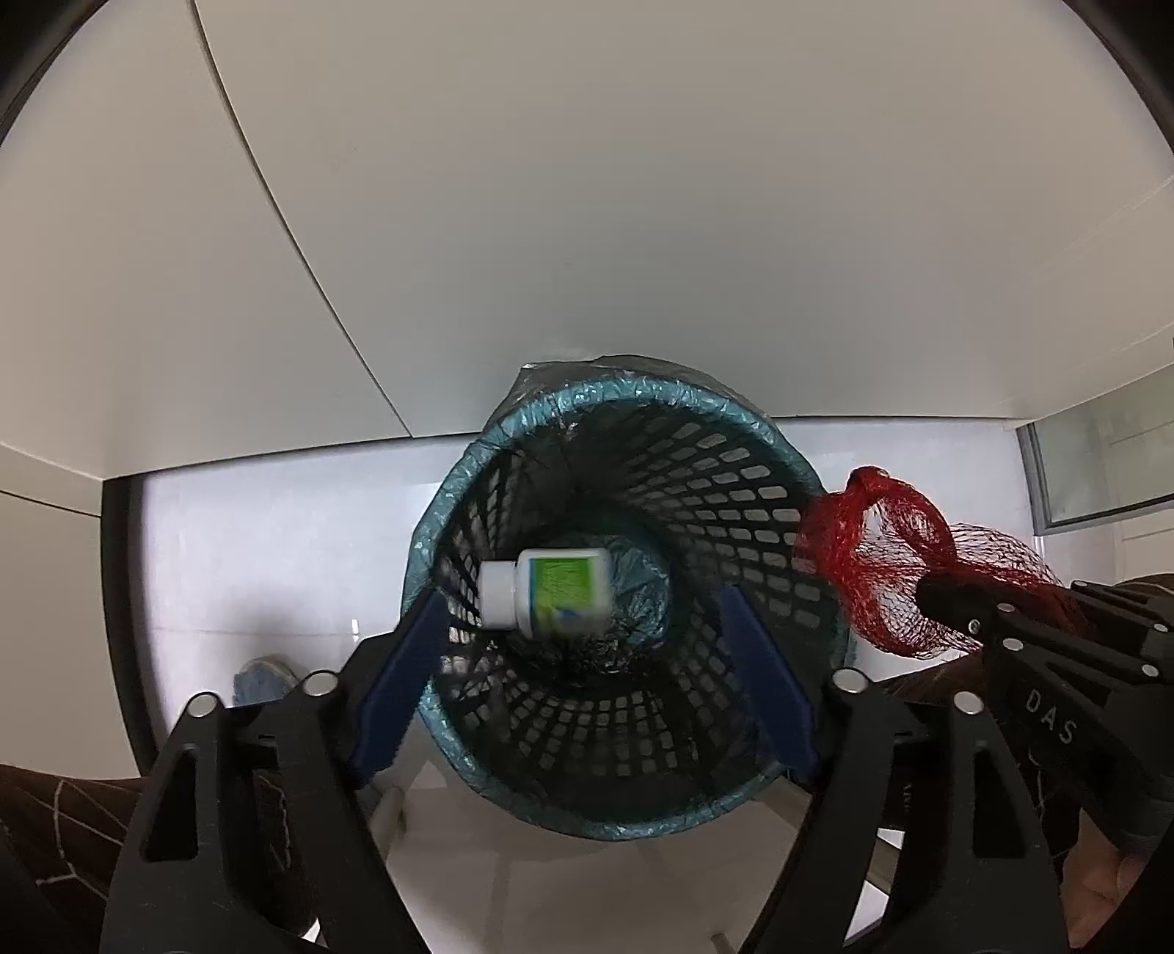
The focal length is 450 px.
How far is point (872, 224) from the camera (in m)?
0.142
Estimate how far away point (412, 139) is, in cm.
9.7
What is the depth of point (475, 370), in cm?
26.6
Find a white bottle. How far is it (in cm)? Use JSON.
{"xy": [556, 591], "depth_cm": 22.0}
